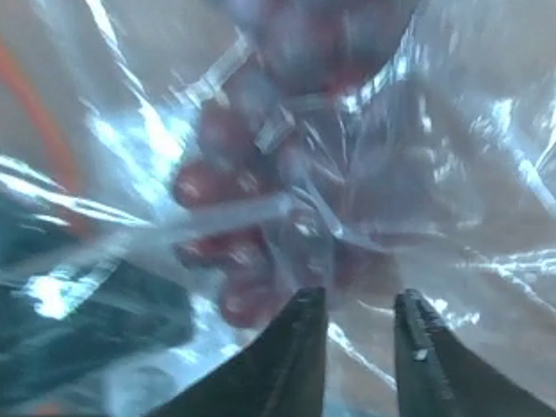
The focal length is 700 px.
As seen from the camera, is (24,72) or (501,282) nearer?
(501,282)

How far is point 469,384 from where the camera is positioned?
9.1 centimetres

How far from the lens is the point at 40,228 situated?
242mm

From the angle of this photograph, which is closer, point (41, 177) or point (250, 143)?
point (250, 143)

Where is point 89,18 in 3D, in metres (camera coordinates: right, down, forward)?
(-0.079, -0.081, 0.310)

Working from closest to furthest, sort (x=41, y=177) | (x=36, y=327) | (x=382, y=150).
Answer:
(x=36, y=327), (x=382, y=150), (x=41, y=177)

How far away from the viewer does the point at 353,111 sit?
252mm

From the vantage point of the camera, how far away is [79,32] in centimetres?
31.3

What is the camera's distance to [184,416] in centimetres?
8.2

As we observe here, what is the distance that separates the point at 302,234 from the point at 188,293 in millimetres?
46

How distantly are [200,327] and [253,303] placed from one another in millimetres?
21

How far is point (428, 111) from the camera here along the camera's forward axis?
0.829 feet

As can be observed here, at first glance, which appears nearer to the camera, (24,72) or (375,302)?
(375,302)

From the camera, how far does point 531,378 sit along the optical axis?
0.251 metres

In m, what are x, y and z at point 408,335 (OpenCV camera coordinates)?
(0.022, 0.021, 0.115)

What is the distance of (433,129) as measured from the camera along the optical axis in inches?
9.95

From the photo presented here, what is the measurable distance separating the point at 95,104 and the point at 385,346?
0.162m

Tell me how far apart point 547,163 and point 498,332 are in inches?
2.58

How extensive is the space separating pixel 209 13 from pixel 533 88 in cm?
13.0

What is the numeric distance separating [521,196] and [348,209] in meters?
0.063

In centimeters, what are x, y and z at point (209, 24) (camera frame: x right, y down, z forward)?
(-2.6, -7.3, 28.4)

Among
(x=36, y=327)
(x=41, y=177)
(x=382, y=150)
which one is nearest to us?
(x=36, y=327)

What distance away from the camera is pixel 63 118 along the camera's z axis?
32.3 cm
